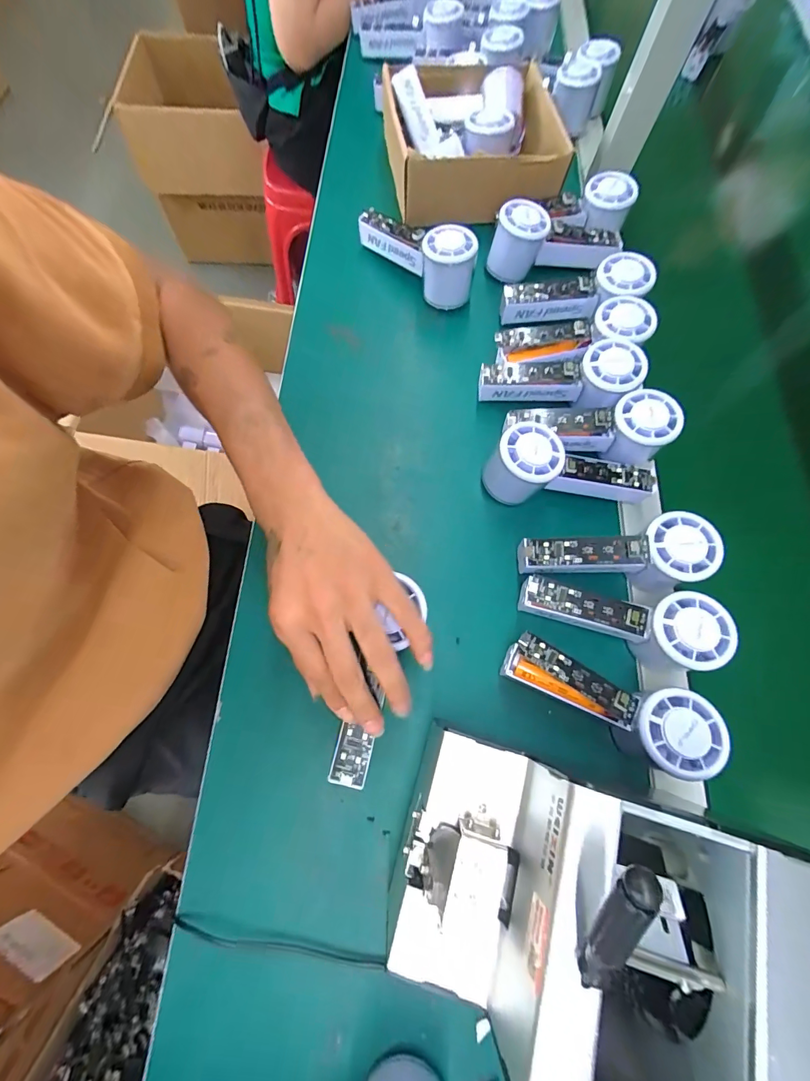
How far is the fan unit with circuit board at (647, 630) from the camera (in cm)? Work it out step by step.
Edges: (520, 588), (739, 642)
Physical size ≈ 18.2 cm
Size in pixels = √((739 - 520)² + (642 - 588)²) = 226 px
Focal length ≈ 400 px
Distance from the camera = focal length · physical size / size in pixels = 400 · 18.2 / 226 = 32.2 cm
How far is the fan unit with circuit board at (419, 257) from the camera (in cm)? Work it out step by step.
Edges: (359, 239), (476, 260)
Physical size ≈ 13.1 cm
Size in pixels = √((476 - 359)² + (260 - 239)²) = 119 px
Distance from the camera = focal length · physical size / size in pixels = 400 · 13.1 / 119 = 44.0 cm
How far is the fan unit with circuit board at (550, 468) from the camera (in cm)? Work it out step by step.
Edges: (481, 479), (653, 476)
Physical size ≈ 16.0 cm
Size in pixels = √((653 - 481)² + (479 - 476)²) = 172 px
Distance from the camera = focal length · physical size / size in pixels = 400 · 16.0 / 172 = 37.2 cm
